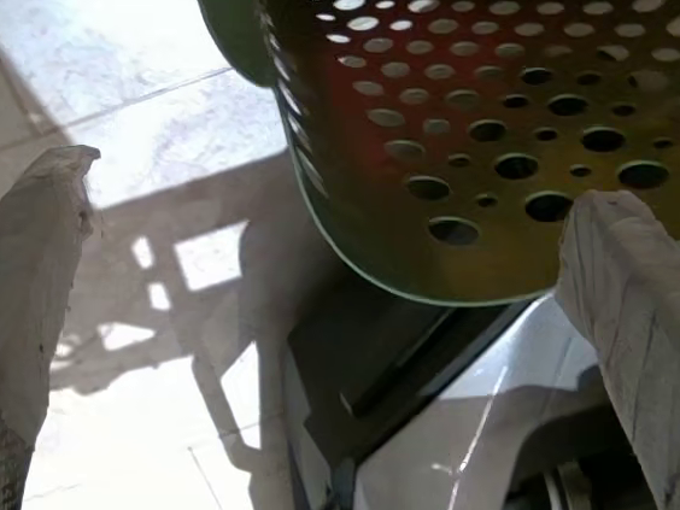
basket wall in view: yes
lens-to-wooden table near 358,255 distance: not in this picture
point 197,343 depth (from camera): 677mm
